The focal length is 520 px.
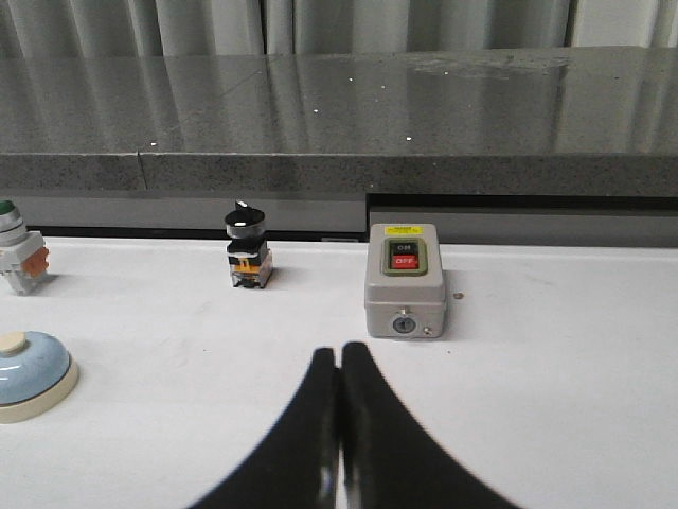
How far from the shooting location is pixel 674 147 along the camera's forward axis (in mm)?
465

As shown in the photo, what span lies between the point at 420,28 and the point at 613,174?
0.723 m

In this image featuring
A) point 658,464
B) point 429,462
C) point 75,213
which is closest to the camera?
point 429,462

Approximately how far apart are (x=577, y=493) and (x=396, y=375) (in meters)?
0.127

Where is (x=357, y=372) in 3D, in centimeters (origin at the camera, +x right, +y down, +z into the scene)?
(0.4, 2.4, 9.7)

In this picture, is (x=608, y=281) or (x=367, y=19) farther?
(x=367, y=19)

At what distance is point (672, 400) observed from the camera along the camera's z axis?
33.4 cm

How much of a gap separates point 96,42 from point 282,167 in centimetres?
86.6

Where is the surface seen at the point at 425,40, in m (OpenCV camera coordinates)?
(0.187, -0.419, 1.092)

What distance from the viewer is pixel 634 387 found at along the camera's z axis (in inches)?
13.59

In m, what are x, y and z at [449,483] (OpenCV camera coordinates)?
(0.014, 0.029, 0.064)

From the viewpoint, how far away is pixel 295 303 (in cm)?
44.8

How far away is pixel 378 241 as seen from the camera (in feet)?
1.417

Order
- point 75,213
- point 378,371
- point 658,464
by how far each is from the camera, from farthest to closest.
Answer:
point 75,213 > point 658,464 > point 378,371

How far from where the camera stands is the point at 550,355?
37.4cm

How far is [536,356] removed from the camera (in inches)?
14.77

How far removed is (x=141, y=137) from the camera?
562mm

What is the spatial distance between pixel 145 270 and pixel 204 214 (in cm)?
8.7

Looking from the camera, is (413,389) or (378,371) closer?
(378,371)

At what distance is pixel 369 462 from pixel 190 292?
16.57 inches

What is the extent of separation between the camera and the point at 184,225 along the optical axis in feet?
1.844

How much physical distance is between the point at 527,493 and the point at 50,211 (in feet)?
1.739

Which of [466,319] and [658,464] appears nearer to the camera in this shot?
[658,464]
